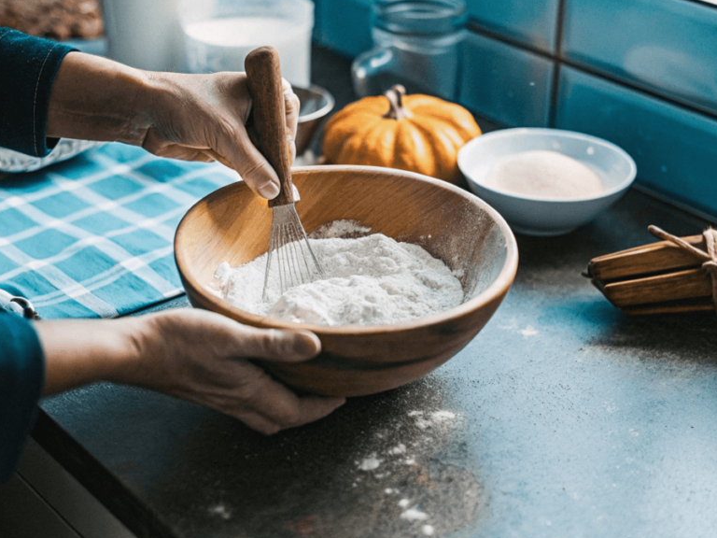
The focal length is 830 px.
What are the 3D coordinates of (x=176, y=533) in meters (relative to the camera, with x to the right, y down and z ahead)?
(-0.12, 0.18, 0.57)

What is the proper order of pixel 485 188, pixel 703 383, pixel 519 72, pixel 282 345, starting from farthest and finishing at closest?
1. pixel 519 72
2. pixel 485 188
3. pixel 703 383
4. pixel 282 345

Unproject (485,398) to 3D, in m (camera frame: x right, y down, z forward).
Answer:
(0.11, 0.11, 0.71)

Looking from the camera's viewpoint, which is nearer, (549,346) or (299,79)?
(549,346)

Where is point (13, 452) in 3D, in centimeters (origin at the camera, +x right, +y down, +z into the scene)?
(-21, 11, 51)

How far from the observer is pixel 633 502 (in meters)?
0.61

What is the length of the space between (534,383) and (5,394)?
44 centimetres

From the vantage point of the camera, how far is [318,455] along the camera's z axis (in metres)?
0.64

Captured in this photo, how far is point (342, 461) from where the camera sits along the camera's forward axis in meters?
0.64

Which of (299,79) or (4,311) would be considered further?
(299,79)

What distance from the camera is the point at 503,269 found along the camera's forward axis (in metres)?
0.64

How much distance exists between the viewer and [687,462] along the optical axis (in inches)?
25.4

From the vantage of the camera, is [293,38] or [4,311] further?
[293,38]

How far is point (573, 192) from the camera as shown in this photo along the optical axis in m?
0.92

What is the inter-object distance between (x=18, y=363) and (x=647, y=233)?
0.72m

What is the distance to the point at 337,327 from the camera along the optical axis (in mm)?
579

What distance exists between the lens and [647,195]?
1.06 meters

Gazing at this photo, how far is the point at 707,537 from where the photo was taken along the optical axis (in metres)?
0.58

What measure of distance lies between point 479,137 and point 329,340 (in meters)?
0.53

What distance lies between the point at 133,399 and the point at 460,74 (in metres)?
0.76

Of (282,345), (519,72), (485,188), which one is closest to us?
(282,345)

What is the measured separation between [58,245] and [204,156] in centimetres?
23

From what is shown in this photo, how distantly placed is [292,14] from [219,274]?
0.68m
